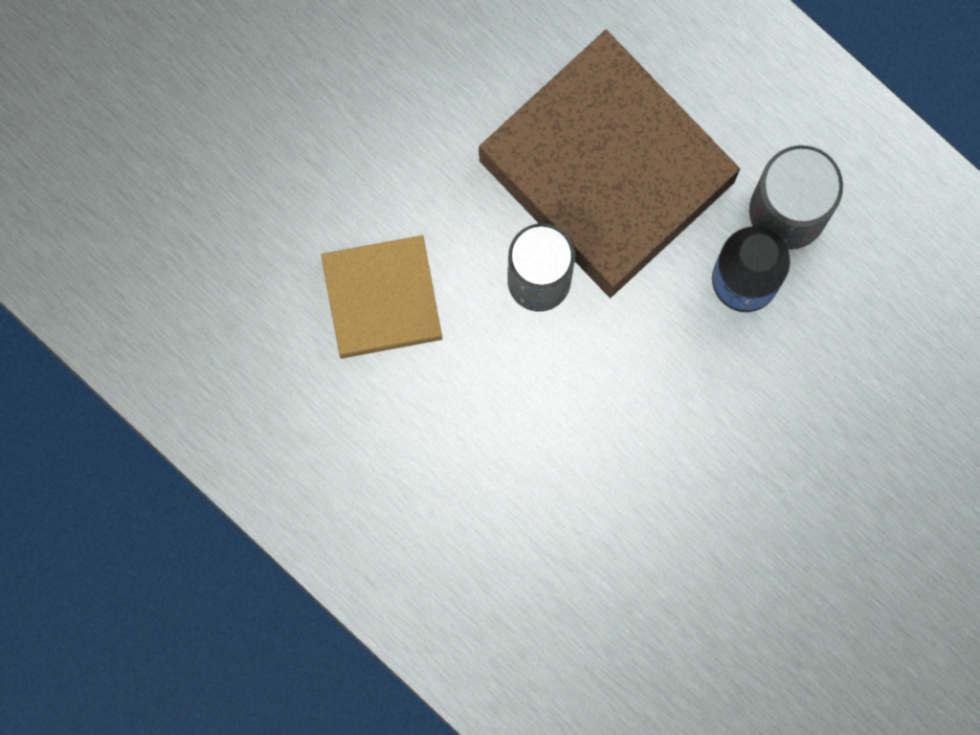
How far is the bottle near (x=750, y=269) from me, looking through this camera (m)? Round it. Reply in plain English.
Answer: Roughly 2.5m from the viewpoint.
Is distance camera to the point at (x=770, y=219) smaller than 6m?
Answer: yep
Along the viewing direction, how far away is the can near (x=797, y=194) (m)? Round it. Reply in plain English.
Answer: Roughly 2.5m from the viewpoint.
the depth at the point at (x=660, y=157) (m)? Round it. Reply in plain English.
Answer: Estimated at 2.6m.
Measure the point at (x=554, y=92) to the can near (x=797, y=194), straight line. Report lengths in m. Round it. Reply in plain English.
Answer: approx 0.2m
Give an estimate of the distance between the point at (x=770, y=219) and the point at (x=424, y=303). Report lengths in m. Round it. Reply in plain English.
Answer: My estimate is 0.3m.
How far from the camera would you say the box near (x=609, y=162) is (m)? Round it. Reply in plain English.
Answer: Close to 2.6m.
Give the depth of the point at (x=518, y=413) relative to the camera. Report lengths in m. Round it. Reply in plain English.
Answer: Approximately 2.6m.
